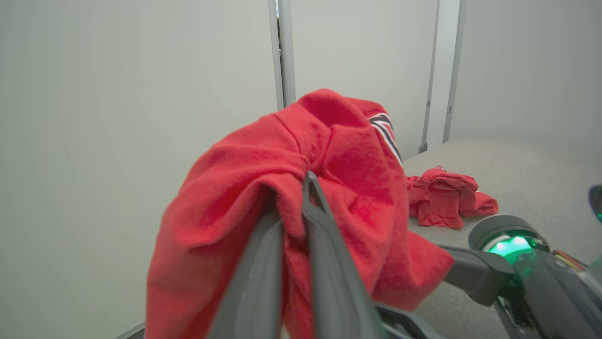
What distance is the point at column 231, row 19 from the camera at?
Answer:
23.3 in
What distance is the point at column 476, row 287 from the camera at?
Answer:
4.6 in
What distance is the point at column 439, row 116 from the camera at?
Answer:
54.1 in
